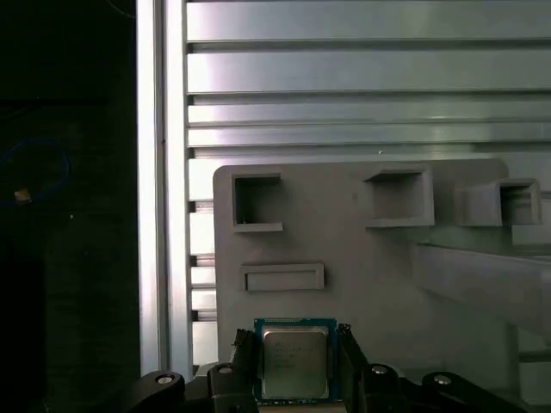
In this photo, of the grey tray at pixel (370, 258) and the spot at (49, 172), the one closer to the camera is the grey tray at pixel (370, 258).
In the real scene, the grey tray at pixel (370, 258) and the cpu at pixel (296, 361) are separated by 0.12 m, point to point.
The direct distance between the spot at (135, 304) and the spot at (162, 17) works out to 1.01 m.
Relative to the camera, the cpu at pixel (296, 361) sits at a depth of 0.15 m.
In this photo, of the spot at (162, 17) and the spot at (107, 128), the one closer to the camera is the spot at (162, 17).
The distance of the spot at (92, 79) from the spot at (49, 172) is about 0.33 m.
Seen from the camera, the spot at (92, 79) lies at a depth of 1.11 m.
The distance from the camera to the spot at (215, 268) is 0.24 m.
